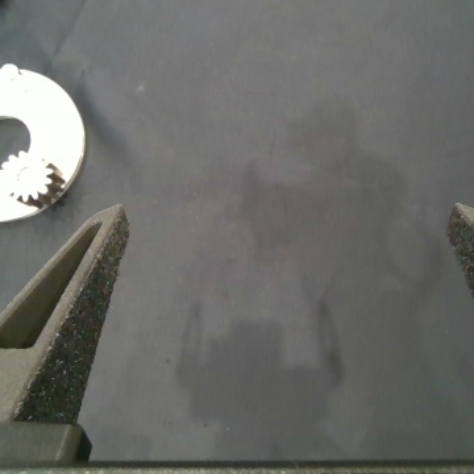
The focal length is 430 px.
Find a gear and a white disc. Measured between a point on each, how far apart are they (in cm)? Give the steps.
Gear: pixel (36, 182), depth ≈ 34.5 cm
White disc: pixel (7, 92), depth ≈ 37.1 cm
Difference in the image plane ≈ 9.1 cm
Depth difference = 37.1 − 34.5 = 2.6 cm
Total distance = √(difference in the image plane² + depth difference²) = √(9.1² + 2.6²) = 9.5 cm
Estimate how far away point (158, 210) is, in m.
0.364
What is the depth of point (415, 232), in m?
0.360
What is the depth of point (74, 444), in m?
0.066
